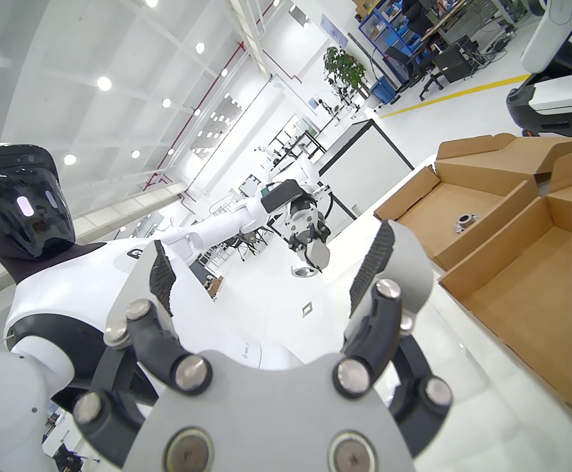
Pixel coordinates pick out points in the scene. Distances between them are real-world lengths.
dist point (x=205, y=358) to point (x=318, y=120):
6.15 m
dist point (x=282, y=204) to point (x=448, y=55):
4.00 m
dist point (x=441, y=27) to point (x=381, y=48):
1.18 m
viewer distance to point (x=199, y=69):
4.55 m
point (x=441, y=27) z distance from camera:
2.72 m
